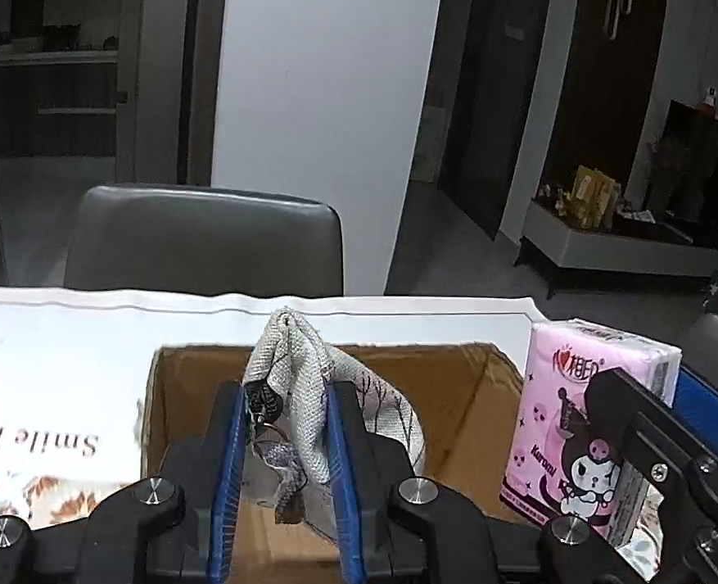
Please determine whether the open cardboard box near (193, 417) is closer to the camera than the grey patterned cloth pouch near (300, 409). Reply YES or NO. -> NO
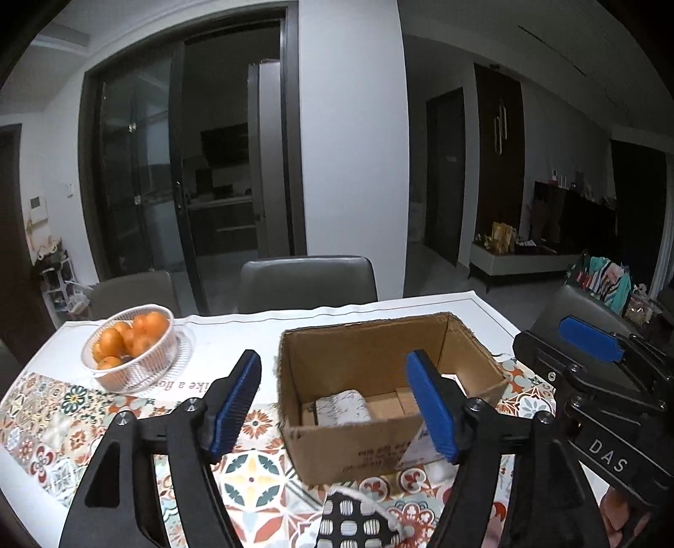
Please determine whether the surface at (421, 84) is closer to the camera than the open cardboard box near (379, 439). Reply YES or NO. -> NO
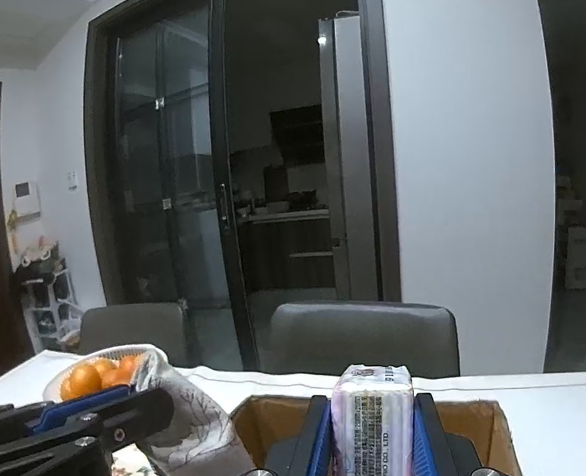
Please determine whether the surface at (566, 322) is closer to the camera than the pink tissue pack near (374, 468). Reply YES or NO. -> NO
